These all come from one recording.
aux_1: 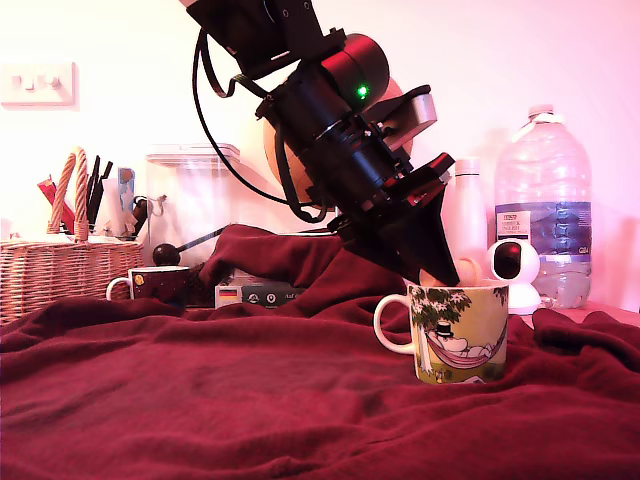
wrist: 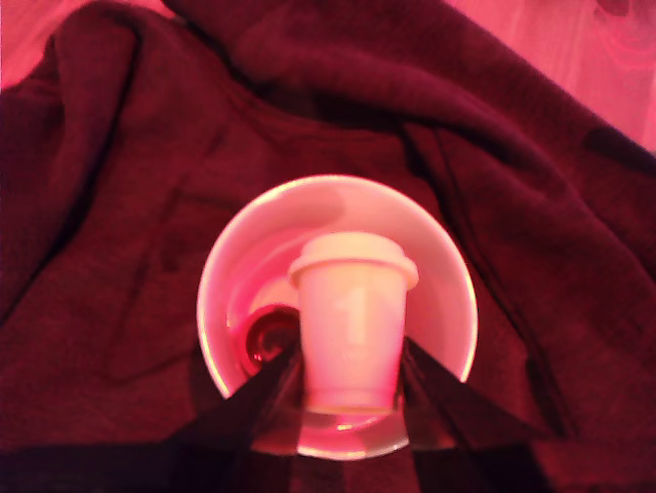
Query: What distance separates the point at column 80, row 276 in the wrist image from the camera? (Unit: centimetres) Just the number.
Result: 19.0
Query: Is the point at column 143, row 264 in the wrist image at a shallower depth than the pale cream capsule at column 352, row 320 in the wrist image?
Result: no
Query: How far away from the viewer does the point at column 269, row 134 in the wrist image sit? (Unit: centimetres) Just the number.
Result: 22.2
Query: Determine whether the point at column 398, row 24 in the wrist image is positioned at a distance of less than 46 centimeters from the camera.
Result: yes
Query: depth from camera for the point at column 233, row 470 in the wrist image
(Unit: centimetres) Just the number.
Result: 7.1
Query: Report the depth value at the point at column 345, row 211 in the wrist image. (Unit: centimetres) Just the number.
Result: 15.8
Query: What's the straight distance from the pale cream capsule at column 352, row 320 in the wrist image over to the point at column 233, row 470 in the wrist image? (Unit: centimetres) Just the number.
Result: 5.2
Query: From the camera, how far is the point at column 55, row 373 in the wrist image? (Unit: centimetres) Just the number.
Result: 17.5
